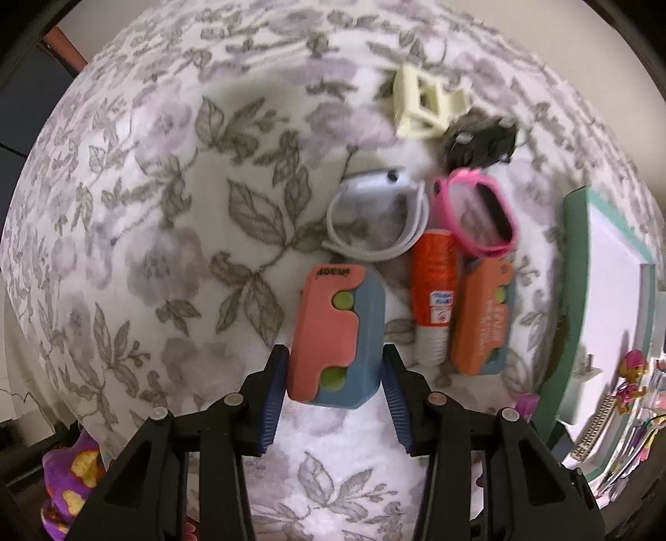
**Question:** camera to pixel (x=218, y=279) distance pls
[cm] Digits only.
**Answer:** 14.4

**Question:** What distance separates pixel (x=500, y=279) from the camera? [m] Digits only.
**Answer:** 0.123

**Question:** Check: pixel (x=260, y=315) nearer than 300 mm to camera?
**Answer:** Yes

